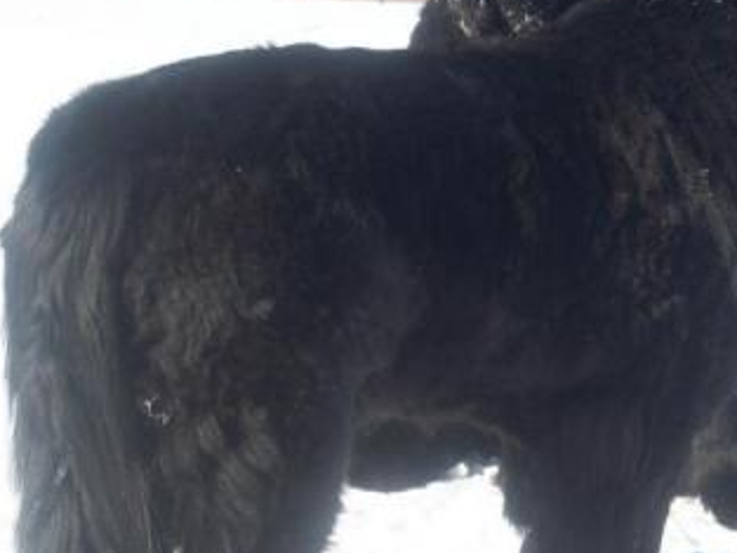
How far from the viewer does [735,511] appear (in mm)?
4814

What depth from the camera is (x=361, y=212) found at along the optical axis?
10.3ft

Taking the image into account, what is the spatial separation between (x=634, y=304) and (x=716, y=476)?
160cm

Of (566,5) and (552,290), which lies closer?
(552,290)

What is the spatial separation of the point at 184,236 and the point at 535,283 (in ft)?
2.76

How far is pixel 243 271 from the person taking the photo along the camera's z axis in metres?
3.01

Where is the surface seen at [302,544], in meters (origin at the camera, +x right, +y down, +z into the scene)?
(-0.14, 0.56, 3.16)

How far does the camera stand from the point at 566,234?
135 inches

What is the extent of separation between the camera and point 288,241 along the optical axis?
9.98 feet

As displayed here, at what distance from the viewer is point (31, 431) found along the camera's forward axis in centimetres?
308

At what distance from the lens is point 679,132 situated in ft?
11.9

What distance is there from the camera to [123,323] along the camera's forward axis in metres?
3.03

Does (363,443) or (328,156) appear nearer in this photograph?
(328,156)

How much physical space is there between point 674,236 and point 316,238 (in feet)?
3.15

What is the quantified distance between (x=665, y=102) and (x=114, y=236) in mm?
1442

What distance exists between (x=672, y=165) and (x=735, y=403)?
1.78 metres

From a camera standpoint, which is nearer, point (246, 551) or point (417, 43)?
point (246, 551)

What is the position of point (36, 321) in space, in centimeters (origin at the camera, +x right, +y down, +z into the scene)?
(-66, 9, 308)

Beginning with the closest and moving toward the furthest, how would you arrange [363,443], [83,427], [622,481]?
[83,427] → [622,481] → [363,443]

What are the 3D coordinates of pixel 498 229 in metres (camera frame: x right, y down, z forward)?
(0.29, -0.11, 3.33)

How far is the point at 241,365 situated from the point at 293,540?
399mm

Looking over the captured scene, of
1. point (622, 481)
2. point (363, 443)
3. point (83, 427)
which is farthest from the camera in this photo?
point (363, 443)

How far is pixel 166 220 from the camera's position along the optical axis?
3023mm
